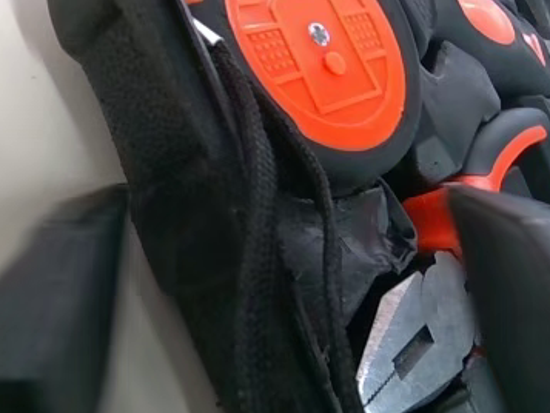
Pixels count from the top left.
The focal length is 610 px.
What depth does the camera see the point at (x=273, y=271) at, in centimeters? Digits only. 8.7
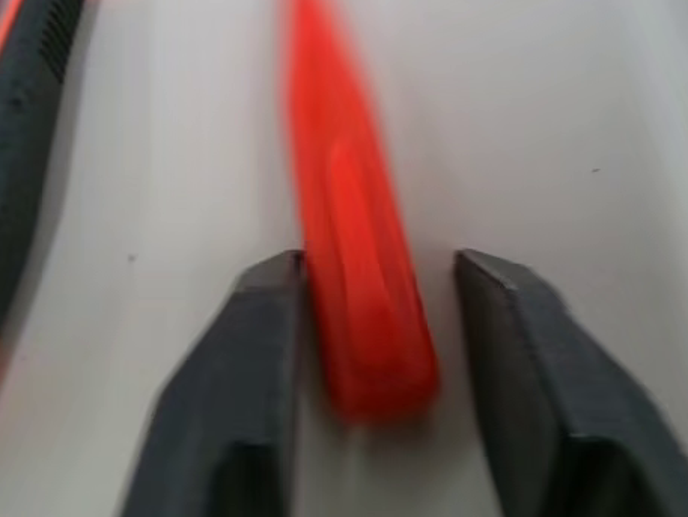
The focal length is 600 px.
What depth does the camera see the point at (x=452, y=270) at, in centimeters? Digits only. 10.1
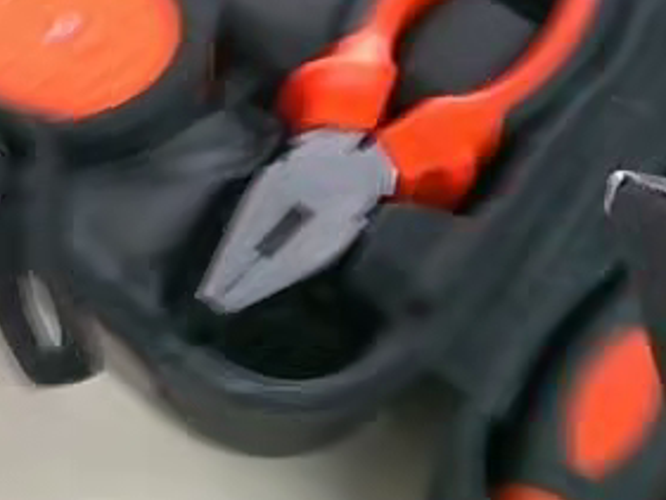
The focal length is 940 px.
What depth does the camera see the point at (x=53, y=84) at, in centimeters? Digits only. 17.1
